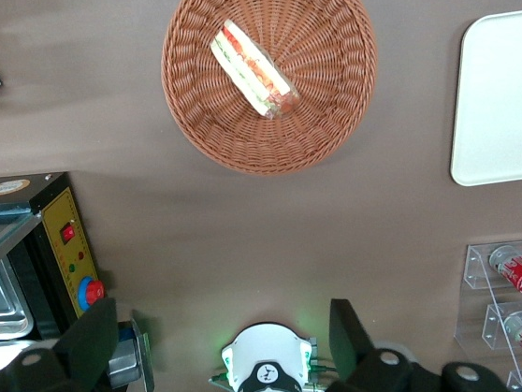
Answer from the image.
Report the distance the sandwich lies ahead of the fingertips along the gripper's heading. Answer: approximately 323 millimeters
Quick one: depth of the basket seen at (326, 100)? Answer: approximately 547 millimeters
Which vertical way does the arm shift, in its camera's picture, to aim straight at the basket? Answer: up
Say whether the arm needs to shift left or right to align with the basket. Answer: right
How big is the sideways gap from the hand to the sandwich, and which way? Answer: 14 millimeters to the right
